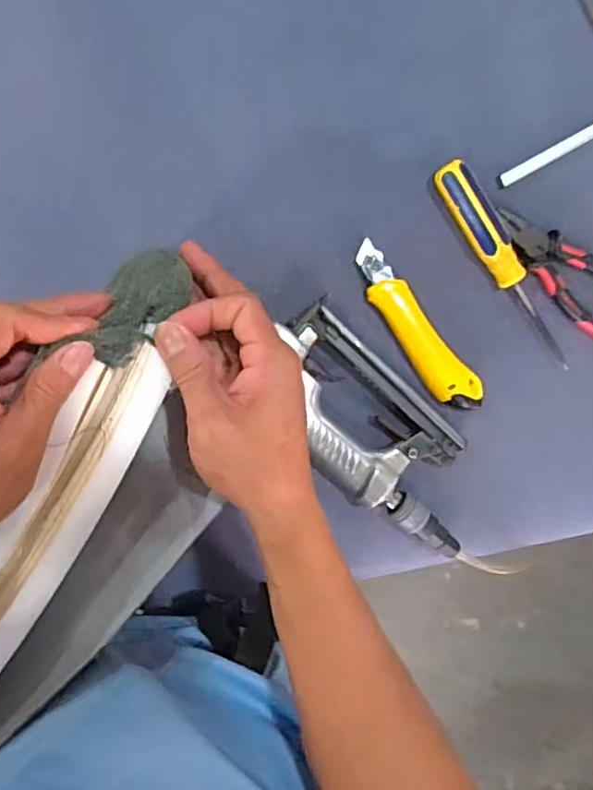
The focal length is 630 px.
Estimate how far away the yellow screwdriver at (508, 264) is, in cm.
52.2
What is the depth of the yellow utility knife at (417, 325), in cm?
53.2
